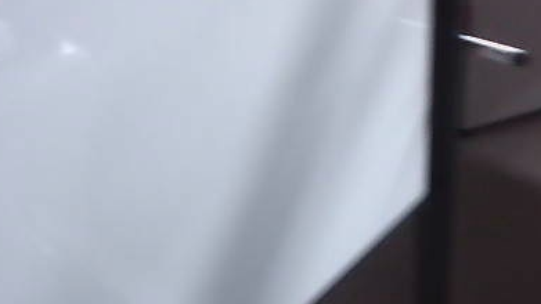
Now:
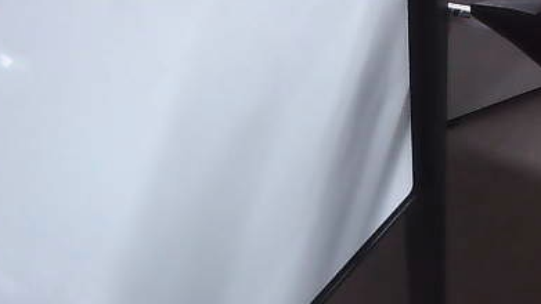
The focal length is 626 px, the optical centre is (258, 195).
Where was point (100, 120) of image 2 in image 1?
[187, 120]
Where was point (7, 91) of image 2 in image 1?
[129, 96]
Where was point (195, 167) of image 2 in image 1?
[251, 160]
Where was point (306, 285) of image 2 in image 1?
[327, 266]
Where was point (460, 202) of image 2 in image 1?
[469, 210]
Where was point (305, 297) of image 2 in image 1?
[325, 277]
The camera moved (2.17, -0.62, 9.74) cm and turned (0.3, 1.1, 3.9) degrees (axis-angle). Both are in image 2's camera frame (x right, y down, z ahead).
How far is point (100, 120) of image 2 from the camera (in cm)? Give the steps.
Match in image 1: (187, 120)
Lens distortion: small
Corrected for the turn = (187, 120) rotated by (-0.3, -1.1, -3.9) degrees = (170, 129)
Disparity in x = 170 - 100 = 70 px
Pixels from centre = 170 - 258 = -88 px
Depth = (focal length * move right - pixels from centre * move ahead) / disparity = (626 * 2.17 - (-88) * 9.74) / 70 = (1358.42 - (-857.12)) / 70 = 2215.54 / 70 = 31.7 cm
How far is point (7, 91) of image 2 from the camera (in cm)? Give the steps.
Match in image 1: (129, 96)
Lens distortion: small
Corrected for the turn = (129, 96) rotated by (-0.3, -1.1, -3.9) degrees = (110, 108)
Disparity in x = 110 - 7 = 103 px
Pixels from centre = 110 - 258 = -148 px
Depth = (focal length * move right - pixels from centre * move ahead) / disparity = (626 * 2.17 - (-148) * 9.74) / 103 = (1358.42 - (-1441.52)) / 103 = 2799.94 / 103 = 27.2 cm
